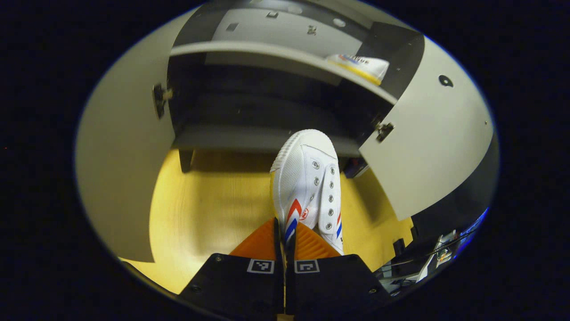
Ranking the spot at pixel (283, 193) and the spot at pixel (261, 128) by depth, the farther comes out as the spot at pixel (261, 128).
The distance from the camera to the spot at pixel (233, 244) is 242 millimeters.
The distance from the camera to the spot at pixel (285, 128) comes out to 349 millimeters.
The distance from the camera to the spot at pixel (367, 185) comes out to 484 millimeters.
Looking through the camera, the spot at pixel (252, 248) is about 83 millimeters away.
